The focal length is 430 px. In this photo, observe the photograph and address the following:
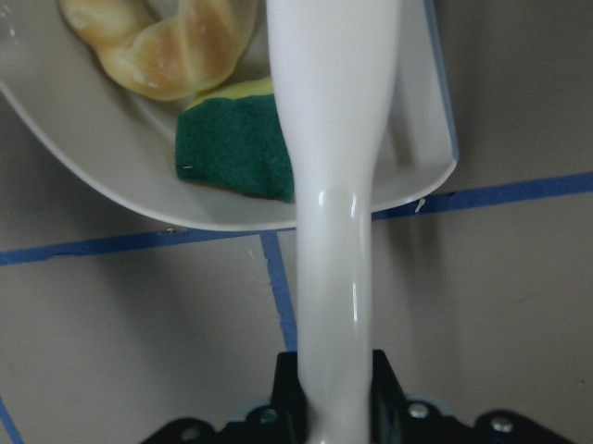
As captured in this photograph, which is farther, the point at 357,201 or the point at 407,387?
the point at 407,387

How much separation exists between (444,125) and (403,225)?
0.054m

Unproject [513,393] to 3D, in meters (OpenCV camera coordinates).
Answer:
(0.126, 0.099, 0.250)

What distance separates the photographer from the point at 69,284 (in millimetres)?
271

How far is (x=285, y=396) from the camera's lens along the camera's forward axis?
12.6cm

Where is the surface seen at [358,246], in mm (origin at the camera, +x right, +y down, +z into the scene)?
(18, 7, 130)

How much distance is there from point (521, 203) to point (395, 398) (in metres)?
0.135

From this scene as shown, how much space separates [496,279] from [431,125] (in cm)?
9.0

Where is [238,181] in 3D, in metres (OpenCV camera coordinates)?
(-0.028, -0.020, 0.203)

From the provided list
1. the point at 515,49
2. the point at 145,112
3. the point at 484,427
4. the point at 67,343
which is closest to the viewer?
the point at 484,427

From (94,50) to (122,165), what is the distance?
0.055m

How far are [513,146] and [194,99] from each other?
154mm

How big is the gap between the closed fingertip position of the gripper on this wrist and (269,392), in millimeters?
131

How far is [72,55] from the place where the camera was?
206mm

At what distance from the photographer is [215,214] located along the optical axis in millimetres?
197

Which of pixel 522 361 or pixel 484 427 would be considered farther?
pixel 522 361

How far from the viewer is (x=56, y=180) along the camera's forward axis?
24.7 cm

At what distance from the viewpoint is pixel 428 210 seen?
0.722 feet

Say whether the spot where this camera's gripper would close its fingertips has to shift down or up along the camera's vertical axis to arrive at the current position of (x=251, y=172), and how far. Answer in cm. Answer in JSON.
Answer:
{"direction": "up", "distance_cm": 8.2}

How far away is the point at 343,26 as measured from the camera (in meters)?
0.122

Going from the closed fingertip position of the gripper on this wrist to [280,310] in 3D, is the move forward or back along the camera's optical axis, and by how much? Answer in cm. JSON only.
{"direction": "forward", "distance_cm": 9.4}

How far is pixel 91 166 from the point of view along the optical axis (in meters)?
0.191

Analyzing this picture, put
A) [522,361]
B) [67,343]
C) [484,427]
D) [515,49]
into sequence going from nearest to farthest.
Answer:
[484,427], [515,49], [522,361], [67,343]

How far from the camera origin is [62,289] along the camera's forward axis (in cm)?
27.4

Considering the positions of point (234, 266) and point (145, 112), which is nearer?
point (145, 112)

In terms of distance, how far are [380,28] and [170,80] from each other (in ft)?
0.348

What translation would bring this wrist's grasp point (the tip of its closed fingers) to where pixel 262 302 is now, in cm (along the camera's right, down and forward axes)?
(-3.3, -1.1, 9.3)
